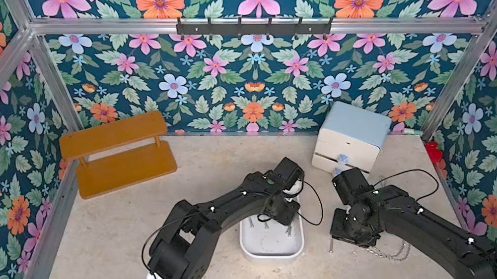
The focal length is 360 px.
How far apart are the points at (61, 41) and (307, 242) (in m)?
0.869
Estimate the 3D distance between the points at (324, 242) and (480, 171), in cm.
48.1
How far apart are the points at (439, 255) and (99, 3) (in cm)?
92.6
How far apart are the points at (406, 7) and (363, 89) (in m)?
0.263
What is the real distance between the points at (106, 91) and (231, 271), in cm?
67.0
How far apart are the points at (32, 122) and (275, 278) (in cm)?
78.1
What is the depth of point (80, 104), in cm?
117.4
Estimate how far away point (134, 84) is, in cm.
111.3
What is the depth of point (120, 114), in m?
1.205
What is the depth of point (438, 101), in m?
1.151
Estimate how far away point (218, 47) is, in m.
1.024
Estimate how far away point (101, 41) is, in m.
1.001
